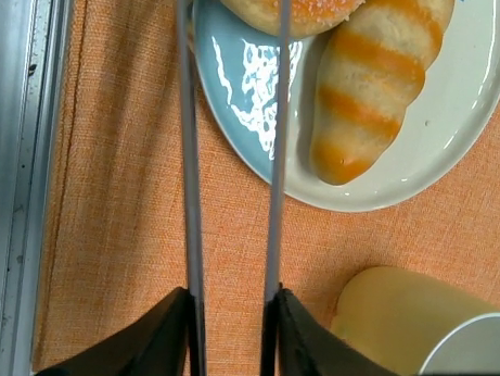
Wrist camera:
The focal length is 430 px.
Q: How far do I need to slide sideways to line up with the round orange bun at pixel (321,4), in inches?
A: 1.6 inches to the right.
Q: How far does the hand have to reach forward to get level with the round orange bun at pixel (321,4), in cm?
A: Approximately 14.0 centimeters.
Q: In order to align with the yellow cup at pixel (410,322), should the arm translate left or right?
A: Right.
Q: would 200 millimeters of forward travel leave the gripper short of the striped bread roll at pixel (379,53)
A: No.
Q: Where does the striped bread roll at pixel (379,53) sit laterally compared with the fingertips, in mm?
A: 71 millimeters to the right.
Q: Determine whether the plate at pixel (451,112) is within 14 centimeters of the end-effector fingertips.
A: No.
